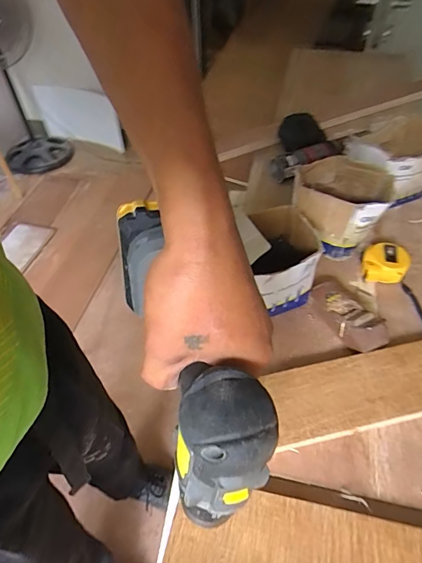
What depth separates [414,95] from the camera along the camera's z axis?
0.917 meters

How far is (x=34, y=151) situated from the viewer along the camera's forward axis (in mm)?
2176

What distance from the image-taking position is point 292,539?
0.345 m

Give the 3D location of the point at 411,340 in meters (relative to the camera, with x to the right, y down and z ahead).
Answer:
(0.247, 0.072, 0.479)

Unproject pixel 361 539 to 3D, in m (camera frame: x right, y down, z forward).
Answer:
(0.131, 0.226, 0.341)

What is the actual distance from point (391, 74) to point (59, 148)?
1.800m

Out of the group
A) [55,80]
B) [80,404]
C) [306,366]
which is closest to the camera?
[306,366]

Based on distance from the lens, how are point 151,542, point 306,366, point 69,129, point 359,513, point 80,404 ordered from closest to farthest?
point 359,513
point 306,366
point 80,404
point 151,542
point 69,129

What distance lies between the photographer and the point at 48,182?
2068 mm

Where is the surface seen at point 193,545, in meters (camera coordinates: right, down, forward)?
(-0.016, 0.234, 0.346)

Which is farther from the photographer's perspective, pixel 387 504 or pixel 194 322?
pixel 387 504

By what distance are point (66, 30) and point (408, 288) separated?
180.8 cm

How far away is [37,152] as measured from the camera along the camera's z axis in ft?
7.146

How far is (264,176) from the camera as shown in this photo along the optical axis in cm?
82.0

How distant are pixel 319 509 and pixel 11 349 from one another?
310 millimetres

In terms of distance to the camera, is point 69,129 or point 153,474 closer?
point 153,474

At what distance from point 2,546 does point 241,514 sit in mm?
275

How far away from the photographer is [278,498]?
368 millimetres

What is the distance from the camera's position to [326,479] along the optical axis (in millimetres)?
390

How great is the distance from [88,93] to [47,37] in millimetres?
383

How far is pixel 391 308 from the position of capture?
53.4cm

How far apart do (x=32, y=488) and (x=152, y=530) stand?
2.488 feet

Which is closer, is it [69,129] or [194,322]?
[194,322]
